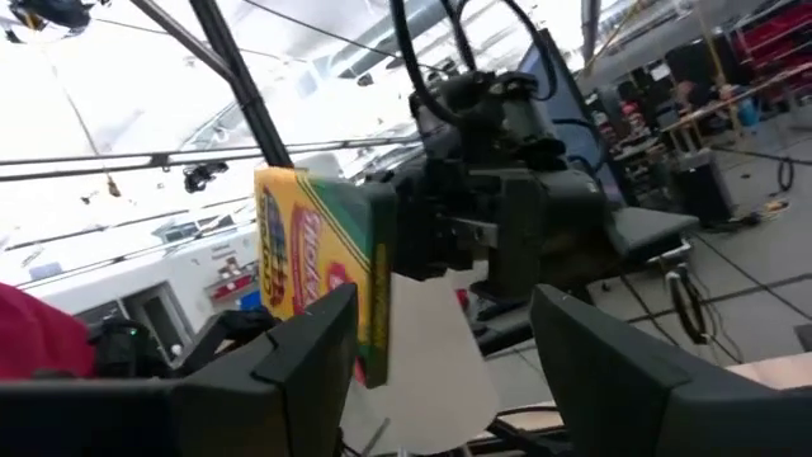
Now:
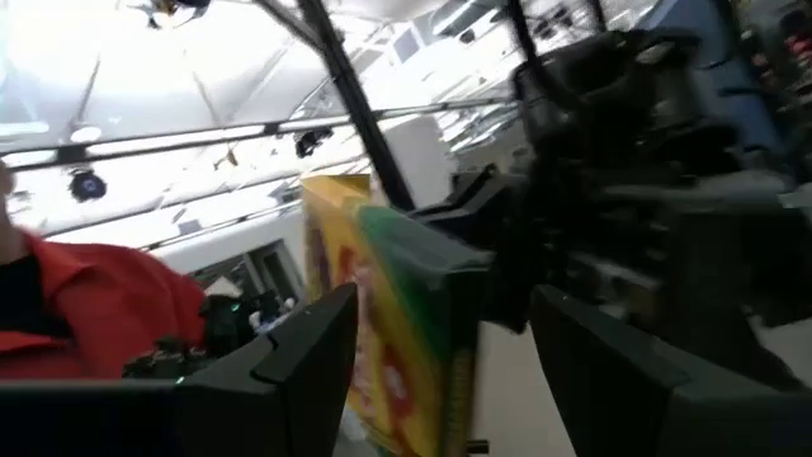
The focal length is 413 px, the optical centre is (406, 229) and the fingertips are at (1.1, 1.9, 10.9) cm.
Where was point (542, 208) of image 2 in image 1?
[434, 190]
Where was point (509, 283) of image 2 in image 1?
[409, 242]
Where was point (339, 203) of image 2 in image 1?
[288, 175]
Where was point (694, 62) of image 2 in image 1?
[534, 96]
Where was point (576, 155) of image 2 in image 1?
[455, 155]
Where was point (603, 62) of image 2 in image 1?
[468, 92]
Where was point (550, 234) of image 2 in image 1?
[439, 207]
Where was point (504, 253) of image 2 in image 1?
[405, 220]
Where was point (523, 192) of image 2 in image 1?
[420, 180]
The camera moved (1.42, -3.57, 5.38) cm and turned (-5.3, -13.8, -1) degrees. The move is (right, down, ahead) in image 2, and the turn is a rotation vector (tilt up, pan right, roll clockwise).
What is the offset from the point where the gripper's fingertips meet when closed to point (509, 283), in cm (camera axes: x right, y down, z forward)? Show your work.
In image 1: (409, 242)
Lens distortion: small
Without the rotation = (409, 242) rotated by (5.3, 13.8, 1) degrees = (511, 204)
Disparity in y = 204 - 283 = -79 px
Pixels from centre = 204 - 229 = -25 px
Depth = (focal length × move down - pixels from centre × move ahead) / disparity = (413 × (-3.57) - (-25) × 5.38) / (-79) = (-1474.41 - (-134.5)) / (-79) = -1339.91 / (-79) = 17.0 cm
Right of the camera = (x - centre x) × depth / focal length = (509 - 406) × 17.0 / 413 = 4.2 cm
Down from the camera = (y - centre y) × depth / focal length = (283 - 229) × 17.0 / 413 = 2.2 cm
Offset = (right, down, depth) - fingertips = (4.2, 2.2, 17.0) - (1.1, 1.9, 10.9) = (3.1, 0.3, 6.1) cm
Between the fingers? no
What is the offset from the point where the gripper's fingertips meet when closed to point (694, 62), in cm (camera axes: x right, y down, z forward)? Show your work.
In image 1: (534, 96)
Lens distortion: small, but there's too little parallax to triangulate reliably
Depth ≈ 20.6 cm
Right of the camera ≈ 14.6 cm
Down from the camera ≈ -8.4 cm
Offset = (right, down, depth) - fingertips = (14.6, -8.4, 20.6) - (1.1, 1.9, 10.9) = (13.5, -10.3, 9.7) cm
Between the fingers? no
